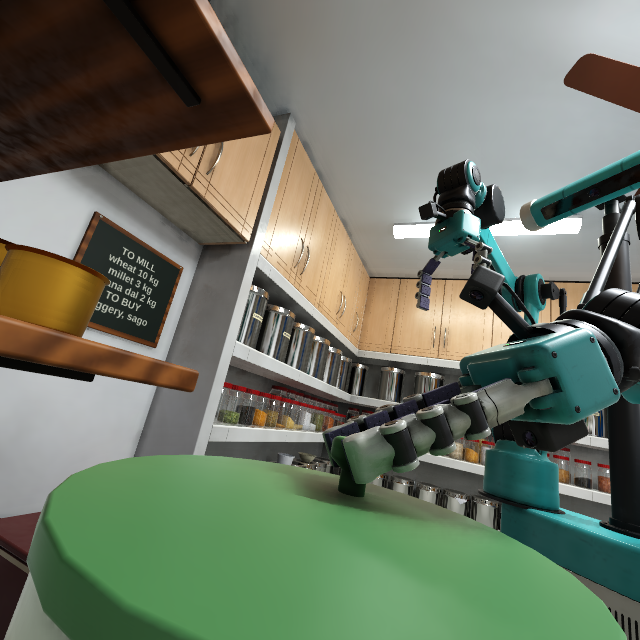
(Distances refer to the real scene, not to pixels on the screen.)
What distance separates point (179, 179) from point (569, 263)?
9.446 feet

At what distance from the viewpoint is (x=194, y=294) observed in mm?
1597

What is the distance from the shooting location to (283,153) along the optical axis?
5.756 ft

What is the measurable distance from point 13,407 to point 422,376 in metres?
2.769

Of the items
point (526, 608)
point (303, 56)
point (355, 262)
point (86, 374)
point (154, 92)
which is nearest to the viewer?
point (526, 608)

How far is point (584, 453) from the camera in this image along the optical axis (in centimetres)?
266.9

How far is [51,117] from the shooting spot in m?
0.455

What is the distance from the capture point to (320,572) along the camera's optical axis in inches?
3.47

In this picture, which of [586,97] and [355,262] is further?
[355,262]

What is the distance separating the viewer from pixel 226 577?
7.6 cm

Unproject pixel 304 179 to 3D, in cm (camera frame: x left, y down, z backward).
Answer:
(9.5, -86.0, -200.9)

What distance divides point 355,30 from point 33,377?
5.821ft

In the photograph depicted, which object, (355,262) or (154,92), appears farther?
(355,262)

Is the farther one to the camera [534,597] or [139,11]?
[139,11]

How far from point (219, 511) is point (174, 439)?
1432 millimetres

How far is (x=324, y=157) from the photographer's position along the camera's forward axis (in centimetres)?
205.7

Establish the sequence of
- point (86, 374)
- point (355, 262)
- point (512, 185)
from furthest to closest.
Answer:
point (355, 262) → point (512, 185) → point (86, 374)

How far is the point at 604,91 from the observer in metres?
1.141

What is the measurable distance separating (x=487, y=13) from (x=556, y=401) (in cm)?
163.9

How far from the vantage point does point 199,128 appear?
42.1 cm

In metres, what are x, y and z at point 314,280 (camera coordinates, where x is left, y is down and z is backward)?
(0.038, -0.270, -2.248)

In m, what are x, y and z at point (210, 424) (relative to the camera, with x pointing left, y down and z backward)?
(0.462, 0.441, -1.385)

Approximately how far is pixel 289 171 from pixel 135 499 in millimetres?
1948
